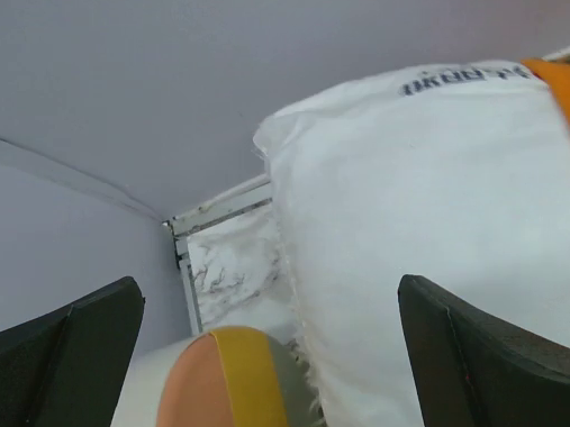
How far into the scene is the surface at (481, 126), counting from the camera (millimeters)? Approx. 247 mm.
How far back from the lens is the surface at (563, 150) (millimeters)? Approx. 229 mm.
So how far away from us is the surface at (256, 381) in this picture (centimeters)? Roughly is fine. Approx. 36 cm.
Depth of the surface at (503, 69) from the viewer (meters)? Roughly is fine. Approx. 0.27 m.
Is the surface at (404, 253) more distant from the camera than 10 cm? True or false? True.
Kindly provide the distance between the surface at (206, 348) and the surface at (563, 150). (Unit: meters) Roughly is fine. Approx. 0.27 m.
